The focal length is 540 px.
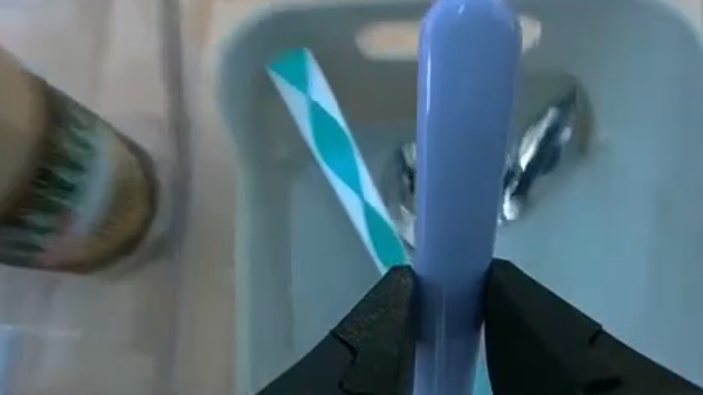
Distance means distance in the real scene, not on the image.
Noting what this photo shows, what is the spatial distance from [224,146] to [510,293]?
0.158 m

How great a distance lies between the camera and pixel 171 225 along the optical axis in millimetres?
212

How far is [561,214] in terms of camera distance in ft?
0.667

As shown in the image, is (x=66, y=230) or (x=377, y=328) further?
(x=66, y=230)

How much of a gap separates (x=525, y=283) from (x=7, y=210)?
0.386 ft

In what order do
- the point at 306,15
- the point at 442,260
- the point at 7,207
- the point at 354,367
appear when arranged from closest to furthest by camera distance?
the point at 354,367 → the point at 442,260 → the point at 7,207 → the point at 306,15

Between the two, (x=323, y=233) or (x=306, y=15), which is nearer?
(x=306, y=15)

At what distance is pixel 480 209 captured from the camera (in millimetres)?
85

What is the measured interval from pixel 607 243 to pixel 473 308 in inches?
5.10

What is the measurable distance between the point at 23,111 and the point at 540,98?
0.156m

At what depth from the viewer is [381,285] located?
95mm

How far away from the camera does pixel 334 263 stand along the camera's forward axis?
0.205 m

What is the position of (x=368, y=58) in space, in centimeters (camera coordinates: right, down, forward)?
(0.6, -4.4, 17.0)

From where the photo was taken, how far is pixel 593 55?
166mm

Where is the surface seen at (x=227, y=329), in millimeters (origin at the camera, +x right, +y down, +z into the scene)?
(-46, 49, 203)

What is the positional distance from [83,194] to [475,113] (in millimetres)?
118

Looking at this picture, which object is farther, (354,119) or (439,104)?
(354,119)

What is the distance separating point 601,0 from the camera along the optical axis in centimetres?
14.8

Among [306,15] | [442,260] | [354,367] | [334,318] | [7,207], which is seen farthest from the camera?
[334,318]

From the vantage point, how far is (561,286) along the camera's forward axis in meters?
0.198

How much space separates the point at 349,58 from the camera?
16.6 centimetres

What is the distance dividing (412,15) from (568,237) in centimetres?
10.6

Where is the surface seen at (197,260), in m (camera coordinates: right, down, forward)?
(-0.058, 0.024, 0.209)
